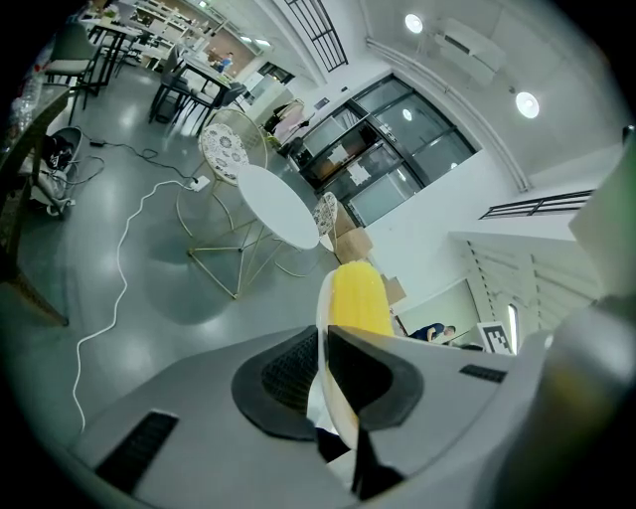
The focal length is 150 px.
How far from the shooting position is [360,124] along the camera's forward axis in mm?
3422

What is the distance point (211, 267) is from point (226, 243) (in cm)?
25.9

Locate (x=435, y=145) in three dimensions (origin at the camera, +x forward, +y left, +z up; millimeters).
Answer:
(2923, -3095, 2930)

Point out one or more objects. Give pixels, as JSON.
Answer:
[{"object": "corn", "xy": [359, 299]}]

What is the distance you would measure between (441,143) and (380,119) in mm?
1829

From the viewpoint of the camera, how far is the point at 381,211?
11.987 ft

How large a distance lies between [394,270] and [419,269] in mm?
646

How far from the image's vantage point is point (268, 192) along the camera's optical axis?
0.63 m

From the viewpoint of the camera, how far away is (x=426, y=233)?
10.216ft

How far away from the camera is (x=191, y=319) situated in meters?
0.60

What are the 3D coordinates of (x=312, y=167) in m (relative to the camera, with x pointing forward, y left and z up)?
(4.025, 0.239, 2.532)

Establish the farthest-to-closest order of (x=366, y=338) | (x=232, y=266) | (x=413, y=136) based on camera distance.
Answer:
(x=413, y=136) → (x=232, y=266) → (x=366, y=338)

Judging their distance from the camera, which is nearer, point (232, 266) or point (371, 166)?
point (232, 266)

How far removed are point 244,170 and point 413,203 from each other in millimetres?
3714

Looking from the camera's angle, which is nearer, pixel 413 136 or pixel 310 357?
pixel 310 357

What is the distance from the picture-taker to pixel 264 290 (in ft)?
3.68

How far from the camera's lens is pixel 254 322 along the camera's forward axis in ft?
2.98

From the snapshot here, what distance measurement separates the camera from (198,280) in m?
0.73
